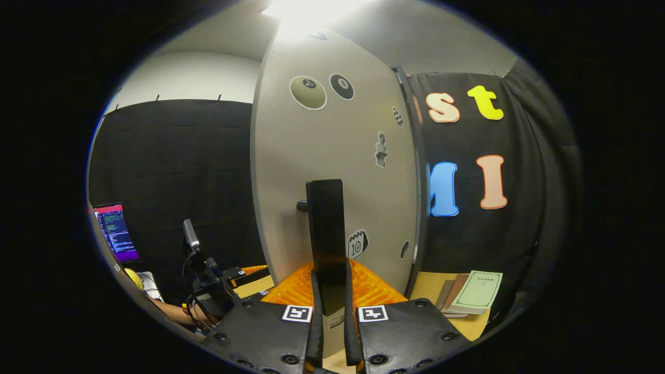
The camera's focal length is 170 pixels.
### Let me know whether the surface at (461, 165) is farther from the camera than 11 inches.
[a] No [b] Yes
b

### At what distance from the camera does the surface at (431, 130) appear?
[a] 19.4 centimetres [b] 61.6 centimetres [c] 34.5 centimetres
b

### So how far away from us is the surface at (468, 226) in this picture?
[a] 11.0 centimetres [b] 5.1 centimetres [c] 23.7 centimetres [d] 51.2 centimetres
d

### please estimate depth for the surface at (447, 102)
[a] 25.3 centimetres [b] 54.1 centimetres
b

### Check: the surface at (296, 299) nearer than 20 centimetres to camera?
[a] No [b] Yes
b

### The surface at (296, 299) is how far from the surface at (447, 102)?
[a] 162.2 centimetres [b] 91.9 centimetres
b

